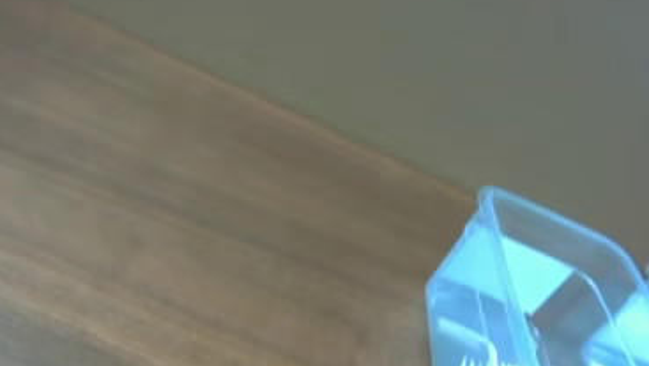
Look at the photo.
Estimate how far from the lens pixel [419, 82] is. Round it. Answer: Around 61 centimeters
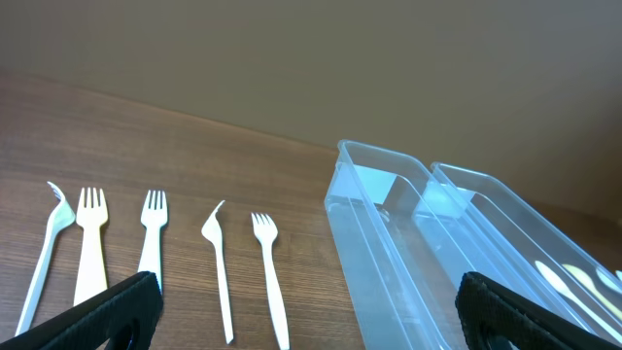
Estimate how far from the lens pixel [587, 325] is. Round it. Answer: Around 35 centimeters
